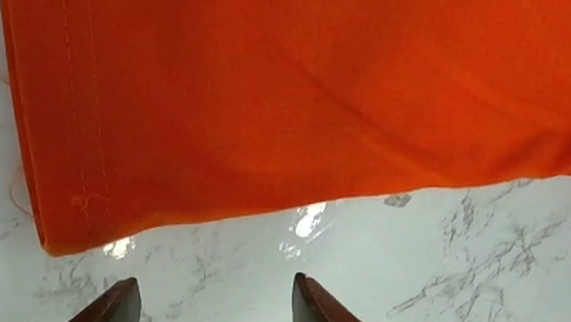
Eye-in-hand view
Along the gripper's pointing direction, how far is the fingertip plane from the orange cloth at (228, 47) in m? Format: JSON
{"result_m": 0.052}
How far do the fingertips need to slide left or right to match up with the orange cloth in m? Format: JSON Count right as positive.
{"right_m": 0.004}
